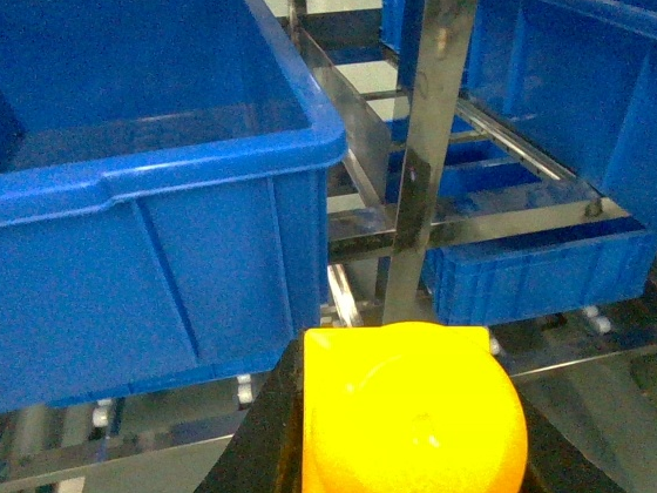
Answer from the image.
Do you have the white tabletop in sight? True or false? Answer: False
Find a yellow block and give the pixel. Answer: (413, 424)
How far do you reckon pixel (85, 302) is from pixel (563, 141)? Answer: My estimate is 49.4 cm.
